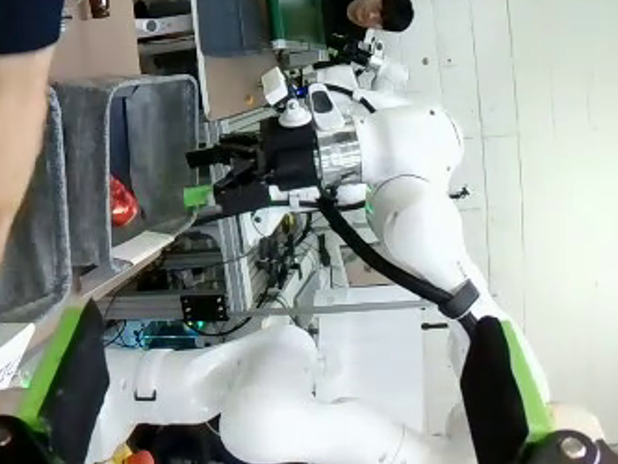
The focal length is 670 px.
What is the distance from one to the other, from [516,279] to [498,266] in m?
0.117

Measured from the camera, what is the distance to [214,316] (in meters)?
2.042

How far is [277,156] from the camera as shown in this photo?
788 mm

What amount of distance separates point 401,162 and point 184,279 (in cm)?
143.7

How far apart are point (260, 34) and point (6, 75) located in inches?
65.66

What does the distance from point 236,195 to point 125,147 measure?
0.257 metres

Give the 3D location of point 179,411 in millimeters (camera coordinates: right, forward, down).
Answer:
(-177, 912, 254)

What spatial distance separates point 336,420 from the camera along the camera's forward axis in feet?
2.744

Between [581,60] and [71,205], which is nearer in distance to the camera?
[71,205]

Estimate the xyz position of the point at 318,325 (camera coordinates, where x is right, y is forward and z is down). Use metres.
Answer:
(0.030, 2.027, 0.284)

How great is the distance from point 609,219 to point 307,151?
268.0cm

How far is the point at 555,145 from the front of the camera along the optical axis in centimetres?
300.9

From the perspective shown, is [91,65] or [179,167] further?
[179,167]

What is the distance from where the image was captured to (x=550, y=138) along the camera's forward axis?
9.855 feet

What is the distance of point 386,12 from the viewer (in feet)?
7.978

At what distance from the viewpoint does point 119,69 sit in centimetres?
95.1

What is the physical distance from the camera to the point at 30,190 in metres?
0.616

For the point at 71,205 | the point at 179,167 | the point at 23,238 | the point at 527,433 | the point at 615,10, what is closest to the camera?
the point at 527,433

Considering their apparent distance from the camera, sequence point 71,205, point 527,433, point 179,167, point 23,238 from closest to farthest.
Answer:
point 527,433 → point 23,238 → point 71,205 → point 179,167

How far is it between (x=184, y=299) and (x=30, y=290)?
1.434 m

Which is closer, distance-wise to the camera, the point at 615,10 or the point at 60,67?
the point at 60,67

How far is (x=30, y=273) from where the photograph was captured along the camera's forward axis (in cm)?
63.7

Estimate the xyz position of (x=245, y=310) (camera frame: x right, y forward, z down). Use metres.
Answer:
(-0.183, 1.971, 0.234)
